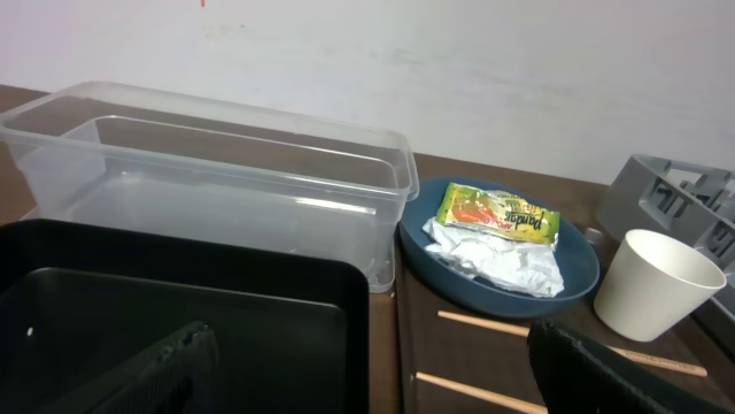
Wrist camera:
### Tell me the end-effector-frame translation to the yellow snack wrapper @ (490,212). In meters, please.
The gripper should go 0.142m right, 0.126m down and 0.322m forward.

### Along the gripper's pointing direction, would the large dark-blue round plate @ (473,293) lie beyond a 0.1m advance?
yep

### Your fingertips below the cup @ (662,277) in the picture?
Yep.

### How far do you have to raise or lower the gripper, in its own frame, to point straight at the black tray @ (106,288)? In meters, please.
The TCP, moving up or down in the tool frame to center on the black tray @ (106,288), needs to go 0.111m down.

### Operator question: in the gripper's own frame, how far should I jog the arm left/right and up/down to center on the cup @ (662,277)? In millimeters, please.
The alignment correction needed for the cup @ (662,277) in gripper coordinates is 238mm right and 112mm down.

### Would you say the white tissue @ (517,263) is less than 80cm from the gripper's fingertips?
yep

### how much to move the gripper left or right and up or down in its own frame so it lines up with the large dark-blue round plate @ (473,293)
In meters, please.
Shift 0.087m right and 0.131m down.

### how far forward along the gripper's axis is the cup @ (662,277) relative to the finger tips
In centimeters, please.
About 17.6cm, forward only.

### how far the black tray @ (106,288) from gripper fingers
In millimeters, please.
About 284mm from the black tray @ (106,288).

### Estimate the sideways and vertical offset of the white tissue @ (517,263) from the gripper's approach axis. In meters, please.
Aligning the claw with the white tissue @ (517,263) in the gripper's own frame takes 0.147m right and 0.142m down.

